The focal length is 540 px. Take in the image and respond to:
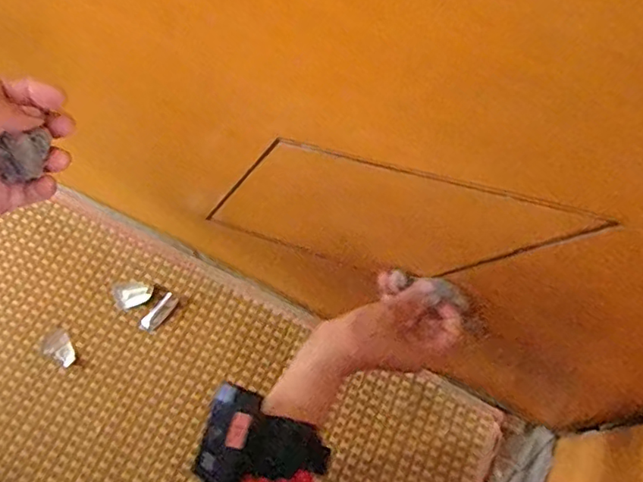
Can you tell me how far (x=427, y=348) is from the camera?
0.485 meters

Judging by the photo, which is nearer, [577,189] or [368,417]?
[577,189]

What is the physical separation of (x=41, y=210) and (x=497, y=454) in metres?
0.661

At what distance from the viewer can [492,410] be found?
66.0 centimetres

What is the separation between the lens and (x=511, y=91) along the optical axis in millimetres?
286

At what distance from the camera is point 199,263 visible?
705mm

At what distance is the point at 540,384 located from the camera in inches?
26.11

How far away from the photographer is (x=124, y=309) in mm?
678

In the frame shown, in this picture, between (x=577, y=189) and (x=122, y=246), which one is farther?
(x=122, y=246)

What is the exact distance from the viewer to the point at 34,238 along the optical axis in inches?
27.50

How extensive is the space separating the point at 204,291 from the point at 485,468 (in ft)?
1.327

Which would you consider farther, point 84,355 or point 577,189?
point 84,355

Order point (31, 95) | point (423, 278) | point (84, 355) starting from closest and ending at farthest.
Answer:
point (31, 95)
point (423, 278)
point (84, 355)

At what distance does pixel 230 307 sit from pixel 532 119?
1.583 feet

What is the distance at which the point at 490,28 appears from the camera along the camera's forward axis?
26.0 cm

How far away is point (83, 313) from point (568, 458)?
23.46 inches

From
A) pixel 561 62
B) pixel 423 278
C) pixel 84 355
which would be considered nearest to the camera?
pixel 561 62

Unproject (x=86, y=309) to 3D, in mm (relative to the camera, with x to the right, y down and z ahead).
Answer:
(-302, 88, 673)

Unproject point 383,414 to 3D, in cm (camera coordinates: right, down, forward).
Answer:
(7.5, 21.4, 67.3)

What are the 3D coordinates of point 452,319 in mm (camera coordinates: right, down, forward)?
(114, 69, 481)

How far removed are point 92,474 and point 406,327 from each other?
40.5 centimetres

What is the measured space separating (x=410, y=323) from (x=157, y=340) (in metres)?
0.346

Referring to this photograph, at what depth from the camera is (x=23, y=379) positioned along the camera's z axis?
62.8 centimetres
